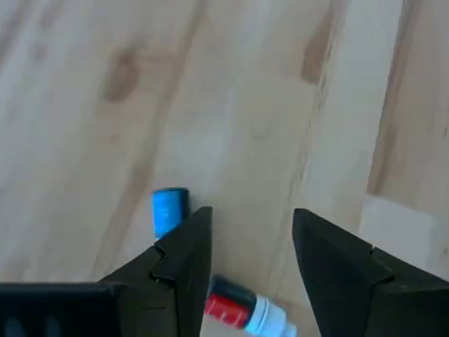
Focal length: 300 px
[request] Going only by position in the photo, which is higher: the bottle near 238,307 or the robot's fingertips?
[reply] The robot's fingertips
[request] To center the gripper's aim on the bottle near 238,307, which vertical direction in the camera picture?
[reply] Down
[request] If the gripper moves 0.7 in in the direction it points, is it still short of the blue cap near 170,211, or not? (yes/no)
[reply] Yes
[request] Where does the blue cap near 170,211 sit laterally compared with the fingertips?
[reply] Left by 1.6 in
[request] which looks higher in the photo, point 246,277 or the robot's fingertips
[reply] The robot's fingertips
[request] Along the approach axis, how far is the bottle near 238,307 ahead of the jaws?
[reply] 0.7 in
